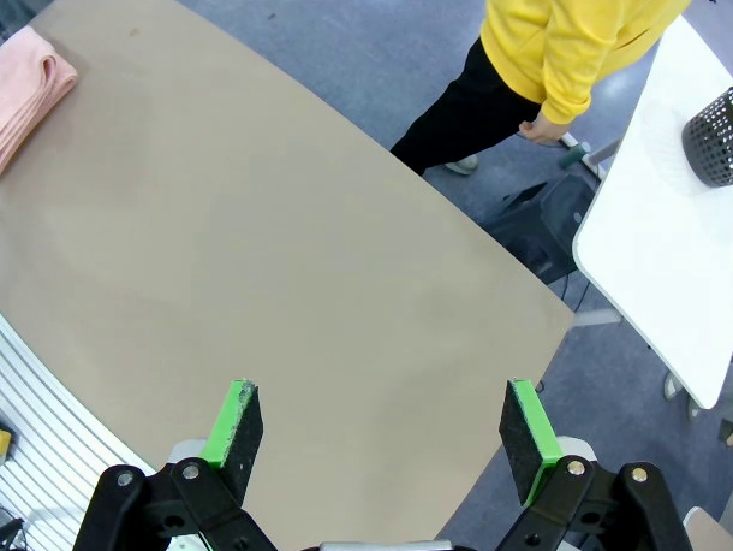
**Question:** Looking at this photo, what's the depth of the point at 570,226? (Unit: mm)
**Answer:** 1282 mm or so.

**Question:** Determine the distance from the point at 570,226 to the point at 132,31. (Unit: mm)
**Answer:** Just about 1295 mm.

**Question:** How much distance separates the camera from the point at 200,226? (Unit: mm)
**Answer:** The camera is 600 mm from the point at 200,226.

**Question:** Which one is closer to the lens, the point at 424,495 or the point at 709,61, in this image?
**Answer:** the point at 424,495

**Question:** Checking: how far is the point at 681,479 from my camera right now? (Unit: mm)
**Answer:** Roughly 1735 mm from the viewpoint.

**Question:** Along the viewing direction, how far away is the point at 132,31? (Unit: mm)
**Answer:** It's roughly 622 mm from the lens.

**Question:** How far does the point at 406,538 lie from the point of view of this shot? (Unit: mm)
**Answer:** Looks like 586 mm.

